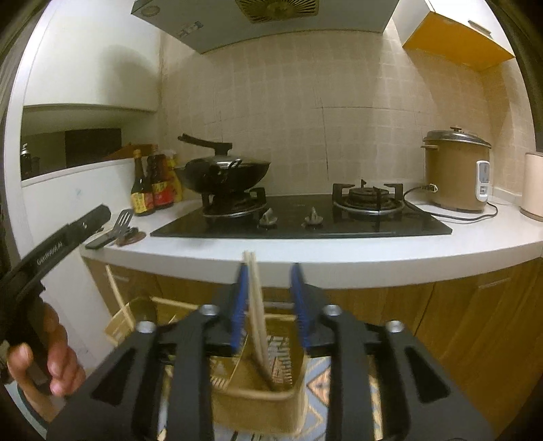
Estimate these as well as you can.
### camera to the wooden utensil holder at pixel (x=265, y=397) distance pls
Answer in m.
0.090

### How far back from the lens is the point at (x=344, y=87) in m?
0.702

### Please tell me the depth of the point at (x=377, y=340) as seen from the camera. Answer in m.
0.063

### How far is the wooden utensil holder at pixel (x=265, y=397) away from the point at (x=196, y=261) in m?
0.302

